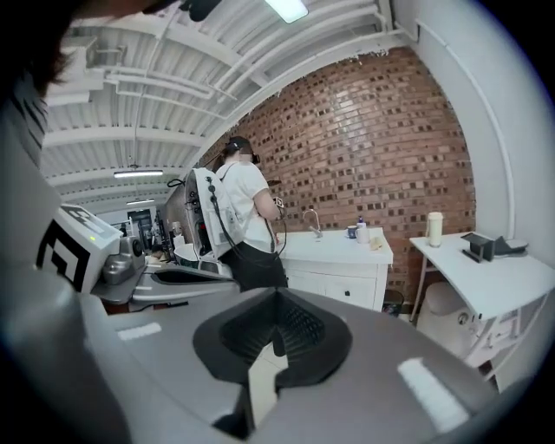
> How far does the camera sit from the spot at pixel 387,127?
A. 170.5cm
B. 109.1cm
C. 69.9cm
C
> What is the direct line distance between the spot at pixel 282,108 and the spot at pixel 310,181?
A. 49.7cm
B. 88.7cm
B
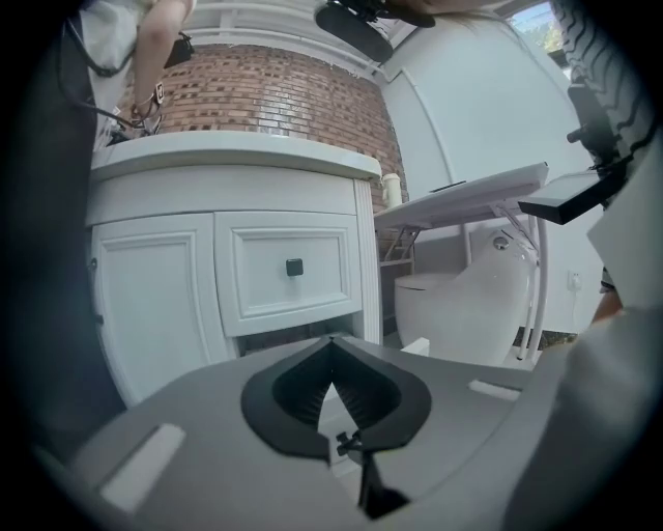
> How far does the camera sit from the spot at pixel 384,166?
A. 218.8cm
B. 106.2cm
B
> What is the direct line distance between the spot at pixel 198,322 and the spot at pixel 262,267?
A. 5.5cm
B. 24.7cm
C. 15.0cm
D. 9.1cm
C
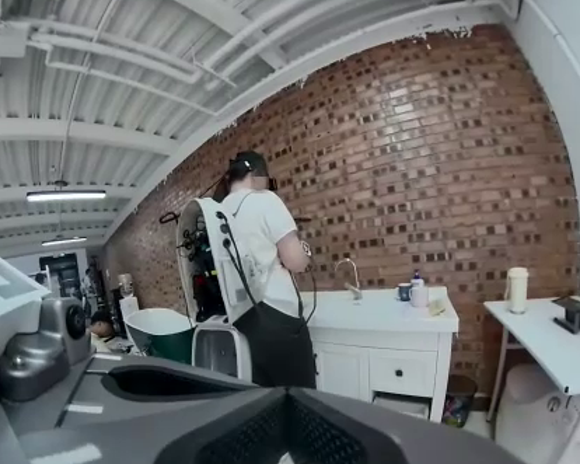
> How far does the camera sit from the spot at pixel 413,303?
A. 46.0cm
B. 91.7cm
B
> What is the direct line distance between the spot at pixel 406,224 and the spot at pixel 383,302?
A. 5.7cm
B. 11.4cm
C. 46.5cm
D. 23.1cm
C
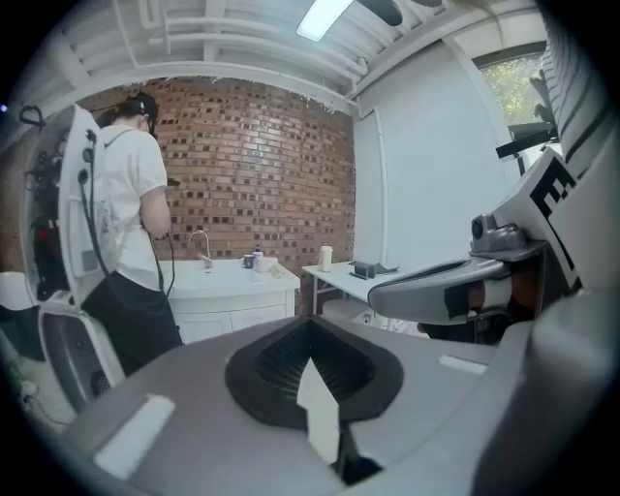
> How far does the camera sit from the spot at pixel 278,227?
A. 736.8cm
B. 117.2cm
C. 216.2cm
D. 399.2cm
B
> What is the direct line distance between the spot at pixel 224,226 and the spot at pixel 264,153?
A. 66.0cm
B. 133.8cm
A
